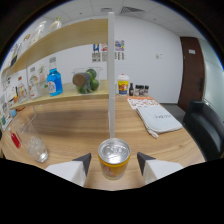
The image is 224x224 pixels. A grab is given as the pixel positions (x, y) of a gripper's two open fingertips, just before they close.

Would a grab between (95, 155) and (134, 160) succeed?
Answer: Yes

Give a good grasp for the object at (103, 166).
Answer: [[94, 157], [133, 158]]

